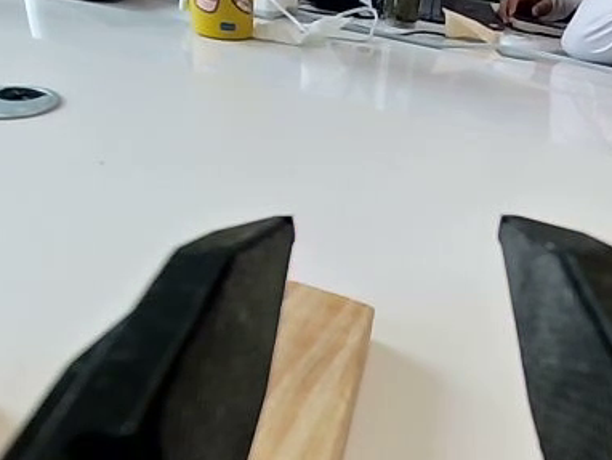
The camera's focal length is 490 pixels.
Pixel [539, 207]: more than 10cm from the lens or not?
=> Yes.
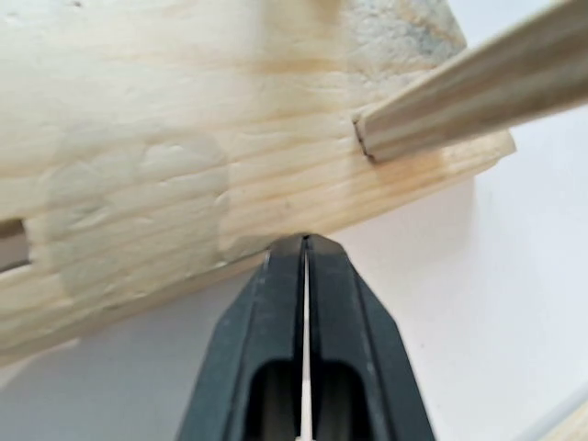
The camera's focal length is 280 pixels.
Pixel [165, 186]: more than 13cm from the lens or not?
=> No.
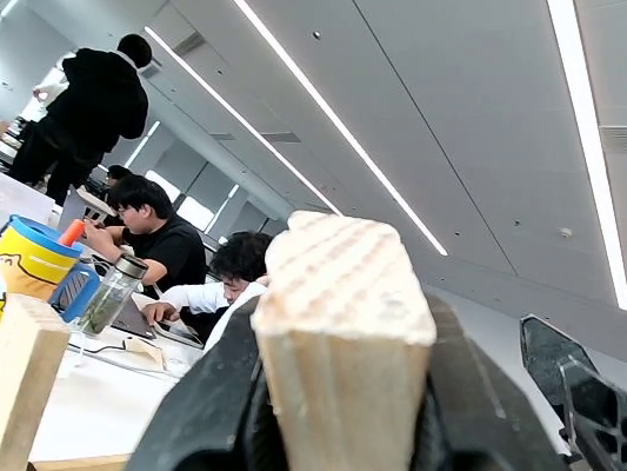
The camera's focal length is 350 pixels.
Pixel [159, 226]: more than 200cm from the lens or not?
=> No.
